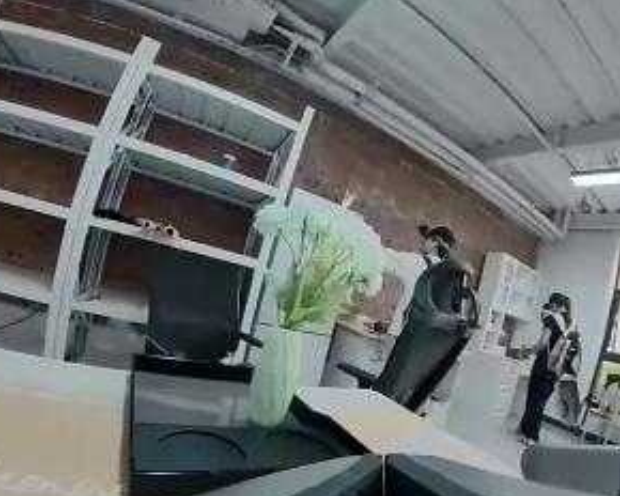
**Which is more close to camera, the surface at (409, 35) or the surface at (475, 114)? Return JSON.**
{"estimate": "surface at (409, 35)"}

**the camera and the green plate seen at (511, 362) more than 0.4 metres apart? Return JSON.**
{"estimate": null}

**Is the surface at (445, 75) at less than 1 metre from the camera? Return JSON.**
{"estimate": false}

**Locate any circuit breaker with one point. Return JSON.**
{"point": null}

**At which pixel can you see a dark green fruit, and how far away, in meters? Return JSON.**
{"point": null, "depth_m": null}

